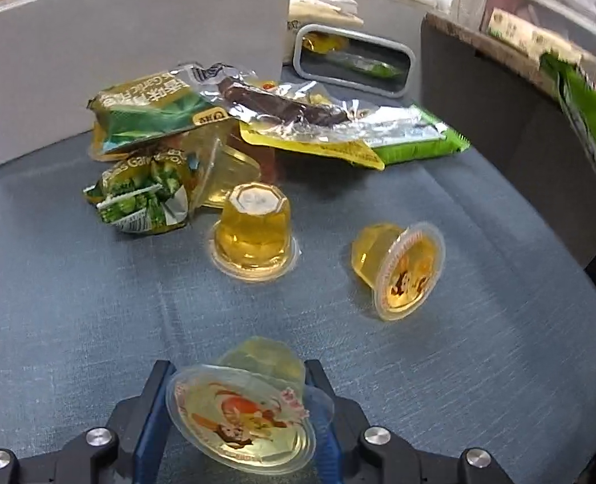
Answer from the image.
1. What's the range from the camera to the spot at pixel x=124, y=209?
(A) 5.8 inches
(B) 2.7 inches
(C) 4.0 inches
A
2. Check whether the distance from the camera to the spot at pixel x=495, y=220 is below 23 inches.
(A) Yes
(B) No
A
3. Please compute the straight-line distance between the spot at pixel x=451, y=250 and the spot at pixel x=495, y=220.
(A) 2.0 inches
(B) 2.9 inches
B
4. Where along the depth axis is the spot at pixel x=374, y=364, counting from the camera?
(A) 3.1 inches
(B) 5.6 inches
B
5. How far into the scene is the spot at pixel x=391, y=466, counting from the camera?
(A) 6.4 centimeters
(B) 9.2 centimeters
A
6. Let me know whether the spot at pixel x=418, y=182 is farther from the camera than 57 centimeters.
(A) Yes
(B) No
B
